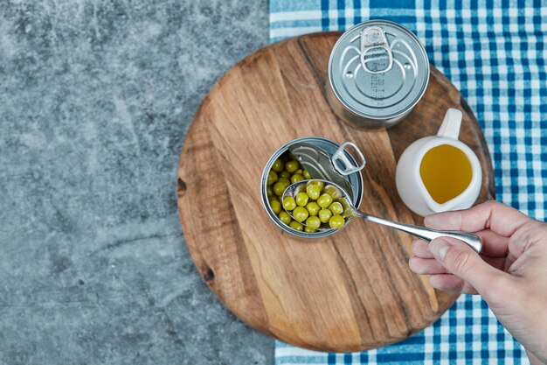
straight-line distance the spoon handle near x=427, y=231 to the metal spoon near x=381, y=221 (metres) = 0.036
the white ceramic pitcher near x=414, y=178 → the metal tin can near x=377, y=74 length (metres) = 0.085
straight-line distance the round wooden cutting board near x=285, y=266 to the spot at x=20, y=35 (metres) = 0.371
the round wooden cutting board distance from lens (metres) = 0.673
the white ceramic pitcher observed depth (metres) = 0.633
